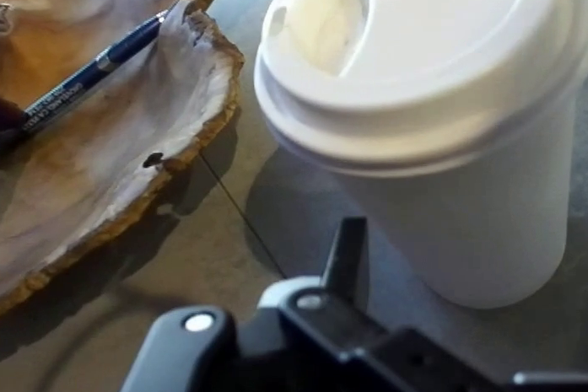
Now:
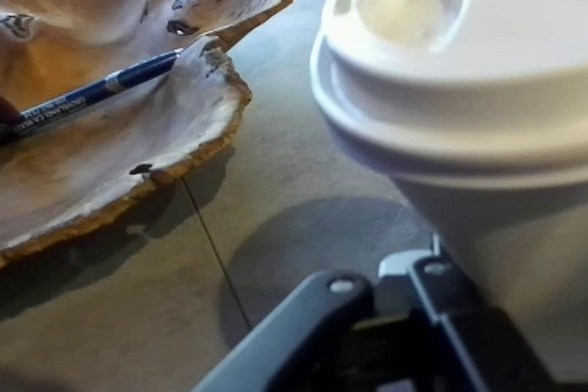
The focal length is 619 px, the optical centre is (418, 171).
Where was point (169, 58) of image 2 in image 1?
[153, 25]
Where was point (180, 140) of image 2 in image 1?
[184, 118]
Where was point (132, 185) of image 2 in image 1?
[148, 179]
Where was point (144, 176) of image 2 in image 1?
[158, 168]
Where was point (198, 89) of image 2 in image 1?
[189, 59]
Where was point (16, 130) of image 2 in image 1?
[25, 129]
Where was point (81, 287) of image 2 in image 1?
[128, 275]
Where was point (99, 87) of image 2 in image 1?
[93, 69]
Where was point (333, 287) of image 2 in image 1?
on the gripper
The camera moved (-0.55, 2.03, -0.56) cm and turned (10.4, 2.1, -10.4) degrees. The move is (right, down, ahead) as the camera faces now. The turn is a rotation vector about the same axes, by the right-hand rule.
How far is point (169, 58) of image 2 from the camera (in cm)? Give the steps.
In image 1: (153, 25)
Lens distortion: small
With the camera's turn undone = (153, 25) rotated by (-10.4, -2.1, 10.4) degrees = (155, 92)
Shift in y = 92 - 58 = 34 px
Pixels from centre = 92 - 171 = -79 px
Depth = (focal length * move down - pixels from centre * move ahead) / shift = (619 * 2.03 - (-79) * (-0.56)) / 34 = (1256.57 - 44.24) / 34 = 1212.33 / 34 = 35.7 cm
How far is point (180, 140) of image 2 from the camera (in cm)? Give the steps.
In image 1: (184, 118)
Lens distortion: small
With the camera's turn undone = (184, 118) rotated by (-10.4, -2.1, 10.4) degrees = (162, 186)
Shift in y = 186 - 140 = 46 px
Pixels from centre = 186 - 171 = 15 px
Depth = (focal length * move down - pixels from centre * move ahead) / shift = (619 * 2.03 - 15 * (-0.56)) / 46 = (1256.57 - (-8.4)) / 46 = 1264.97 / 46 = 27.5 cm
